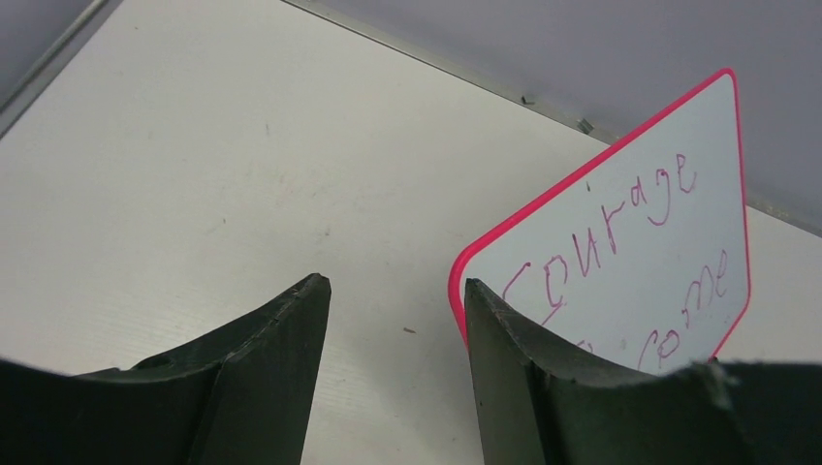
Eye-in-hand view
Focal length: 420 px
How far across, left or right, is the whiteboard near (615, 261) from the jaws? A rough figure will do.
Answer: right by 7 inches
Going 2 inches along the direction the fingers point: short of the whiteboard still?
Answer: yes
